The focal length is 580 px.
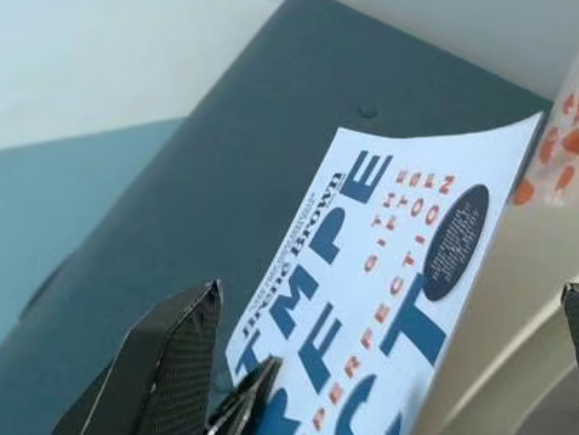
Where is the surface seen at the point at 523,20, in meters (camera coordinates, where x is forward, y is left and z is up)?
(0.861, -0.354, 0.297)

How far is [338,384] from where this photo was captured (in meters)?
0.192

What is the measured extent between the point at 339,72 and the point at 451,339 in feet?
2.743

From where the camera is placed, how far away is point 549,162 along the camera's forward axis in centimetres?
52.8

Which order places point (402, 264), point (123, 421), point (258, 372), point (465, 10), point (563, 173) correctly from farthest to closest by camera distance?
point (465, 10), point (563, 173), point (258, 372), point (402, 264), point (123, 421)

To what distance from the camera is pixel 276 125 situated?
2.823 feet

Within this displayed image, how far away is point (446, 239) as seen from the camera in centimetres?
16.5

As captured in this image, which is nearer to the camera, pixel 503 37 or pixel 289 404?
pixel 289 404

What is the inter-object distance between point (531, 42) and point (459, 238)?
0.835 meters

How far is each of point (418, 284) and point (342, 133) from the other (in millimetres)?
165

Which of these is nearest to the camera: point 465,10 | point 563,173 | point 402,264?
point 402,264

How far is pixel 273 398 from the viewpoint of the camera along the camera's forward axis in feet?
0.771

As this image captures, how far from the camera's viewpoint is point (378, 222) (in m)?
0.229

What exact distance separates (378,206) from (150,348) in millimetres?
164

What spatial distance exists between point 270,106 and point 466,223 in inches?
29.22

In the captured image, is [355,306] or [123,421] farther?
[355,306]

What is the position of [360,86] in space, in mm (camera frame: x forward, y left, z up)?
(920, -113, 205)

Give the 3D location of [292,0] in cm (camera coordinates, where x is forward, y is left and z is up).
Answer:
(102.2, -0.7, 37.2)

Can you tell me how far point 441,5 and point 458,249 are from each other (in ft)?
2.736

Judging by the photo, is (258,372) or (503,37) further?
(503,37)

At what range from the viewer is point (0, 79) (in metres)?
0.958

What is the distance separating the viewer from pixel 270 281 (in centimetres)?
31.5

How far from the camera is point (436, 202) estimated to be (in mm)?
185
